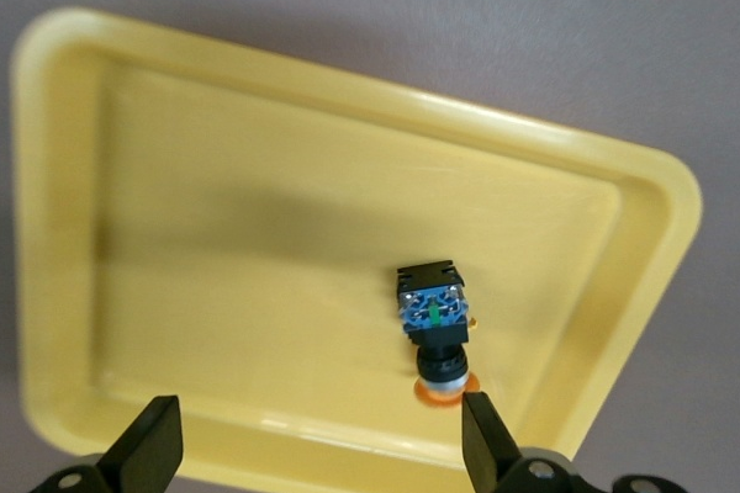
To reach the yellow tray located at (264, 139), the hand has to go left.
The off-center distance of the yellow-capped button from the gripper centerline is 5.6 cm to the right.
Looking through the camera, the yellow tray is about 25.0 cm away.
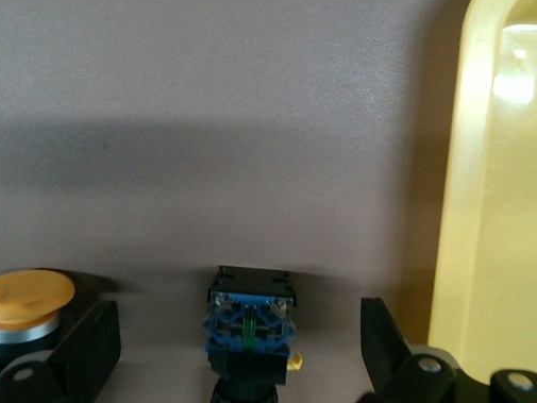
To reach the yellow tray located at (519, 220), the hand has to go right.
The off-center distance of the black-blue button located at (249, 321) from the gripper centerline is 0.4 cm to the right.
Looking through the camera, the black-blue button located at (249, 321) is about 16.1 cm away.
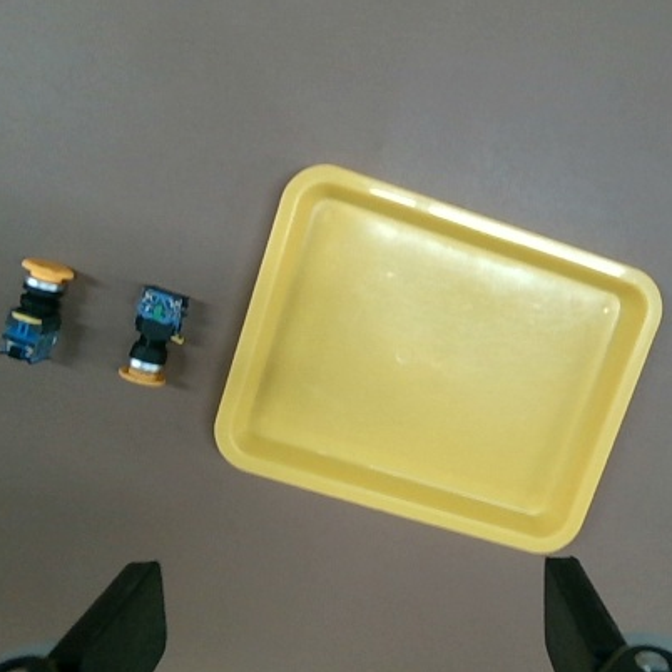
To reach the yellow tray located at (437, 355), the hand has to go right.
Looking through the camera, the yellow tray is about 57.0 cm away.
